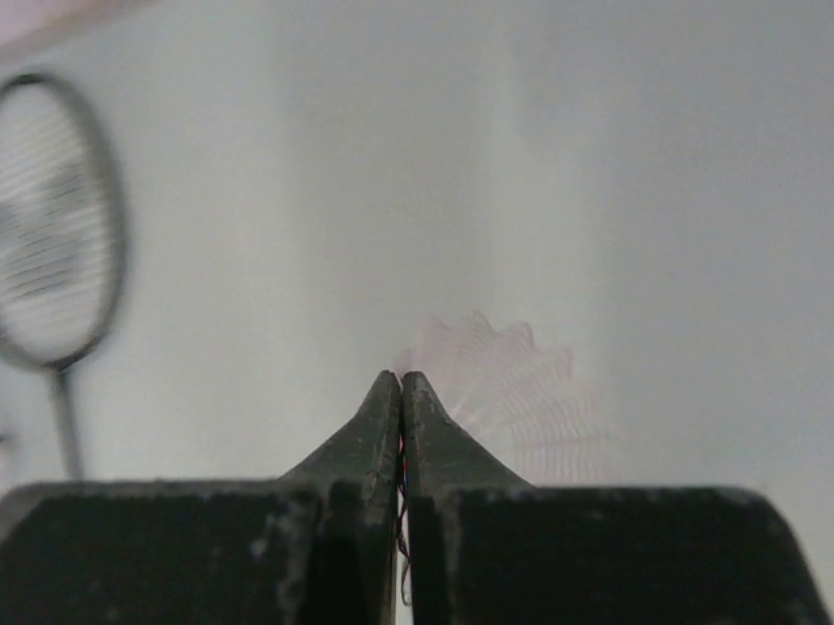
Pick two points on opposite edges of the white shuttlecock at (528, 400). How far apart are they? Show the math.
True size: about 12.3 cm
Opposite edges: (432, 319), (610, 469)
Size in the image = sqrt((610 - 432)^2 + (469 - 319)^2) = 233 px
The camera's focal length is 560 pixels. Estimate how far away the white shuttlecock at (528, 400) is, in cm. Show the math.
Depth = focal length * true size / size in the image = 560 * 12.3 / 233 = 29.6 cm
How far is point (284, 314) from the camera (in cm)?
36.6
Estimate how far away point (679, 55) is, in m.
0.262
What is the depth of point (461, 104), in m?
0.309
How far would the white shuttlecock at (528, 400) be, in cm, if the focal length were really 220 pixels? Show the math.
Depth = focal length * true size / size in the image = 220 * 12.3 / 233 = 11.6 cm
